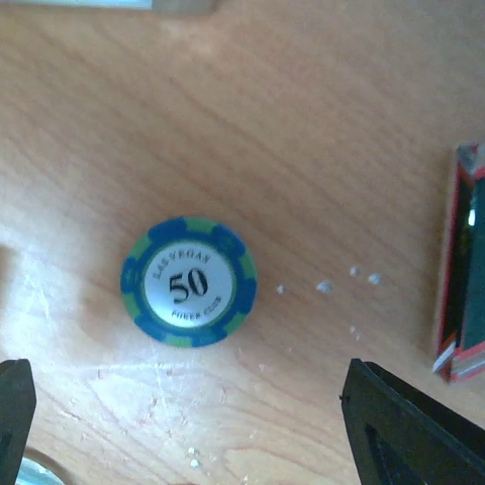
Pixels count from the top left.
how far in front of the tool tip is the poker chip at pixel (x=189, y=278), along the approach
Answer in a sentence.
Projected onto the approach axis, the distance from the fingertips to the poker chip at pixel (x=189, y=278) comes to 2.8 centimeters.
